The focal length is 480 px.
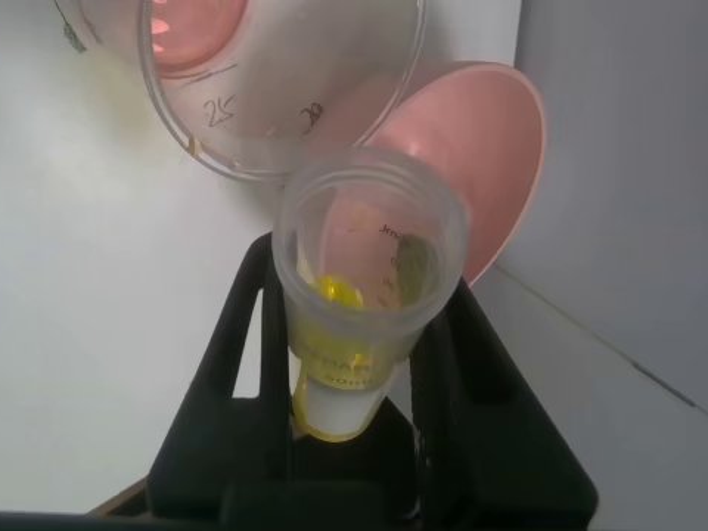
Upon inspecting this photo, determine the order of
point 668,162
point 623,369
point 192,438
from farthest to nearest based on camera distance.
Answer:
1. point 623,369
2. point 668,162
3. point 192,438

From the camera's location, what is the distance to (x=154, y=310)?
26.3 cm

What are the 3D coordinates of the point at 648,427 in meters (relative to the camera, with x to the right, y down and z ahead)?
(0.233, 0.129, 0.403)

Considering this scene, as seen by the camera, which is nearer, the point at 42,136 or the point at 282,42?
the point at 42,136

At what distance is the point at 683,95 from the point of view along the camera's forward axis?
263mm

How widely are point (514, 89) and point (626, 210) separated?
0.138 m

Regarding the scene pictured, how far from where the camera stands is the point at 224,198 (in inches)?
9.92

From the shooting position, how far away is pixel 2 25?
0.513 ft

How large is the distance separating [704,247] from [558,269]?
0.382 ft

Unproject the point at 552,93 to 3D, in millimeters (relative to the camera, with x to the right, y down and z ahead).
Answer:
(128, -112, 325)

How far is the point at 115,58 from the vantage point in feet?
0.603

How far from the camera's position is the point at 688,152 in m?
0.276

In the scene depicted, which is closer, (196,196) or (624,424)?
(196,196)

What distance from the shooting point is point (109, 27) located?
177 millimetres

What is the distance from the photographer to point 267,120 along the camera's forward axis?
24.3 centimetres

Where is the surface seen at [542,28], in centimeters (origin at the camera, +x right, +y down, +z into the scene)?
(11.5, -14.6, 30.8)

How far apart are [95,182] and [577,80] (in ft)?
0.924

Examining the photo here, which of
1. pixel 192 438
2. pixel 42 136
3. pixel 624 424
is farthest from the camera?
pixel 624 424

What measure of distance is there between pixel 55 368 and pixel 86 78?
15.5cm

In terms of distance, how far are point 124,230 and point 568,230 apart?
0.311m

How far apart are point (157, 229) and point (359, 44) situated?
0.142 metres

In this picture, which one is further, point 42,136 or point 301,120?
point 301,120

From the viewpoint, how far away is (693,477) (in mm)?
386
